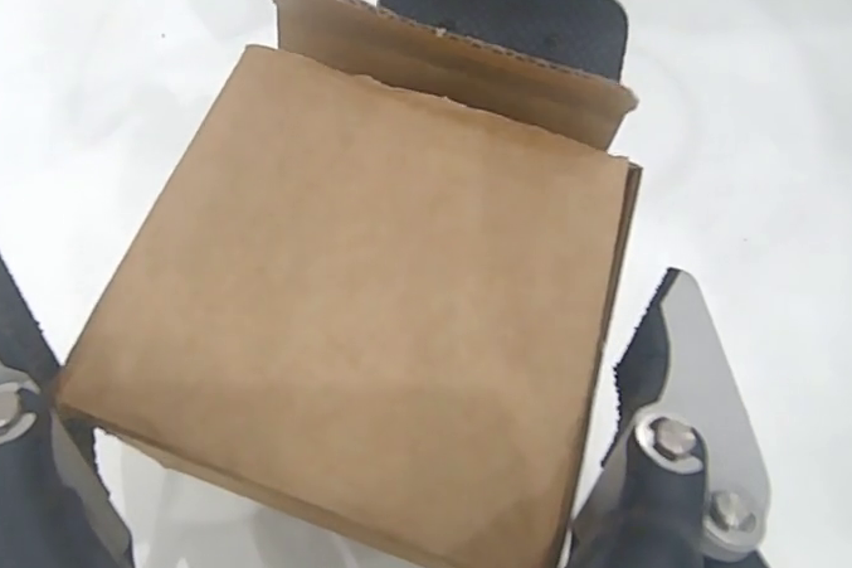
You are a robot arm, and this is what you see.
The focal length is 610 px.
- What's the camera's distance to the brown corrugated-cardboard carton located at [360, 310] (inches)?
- ~4 inches.
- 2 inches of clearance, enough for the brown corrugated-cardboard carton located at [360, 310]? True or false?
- False.
